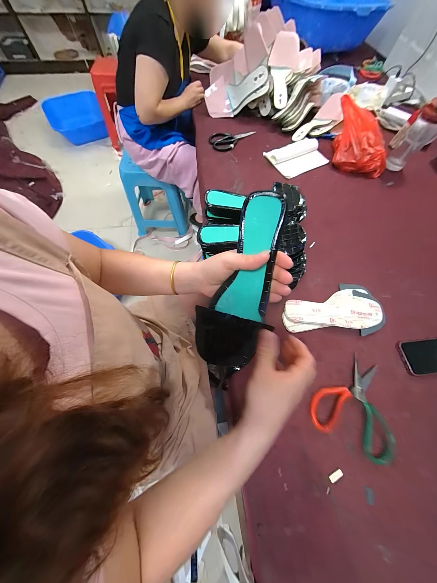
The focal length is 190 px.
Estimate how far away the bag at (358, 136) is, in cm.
68.7
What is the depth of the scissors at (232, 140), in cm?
77.0
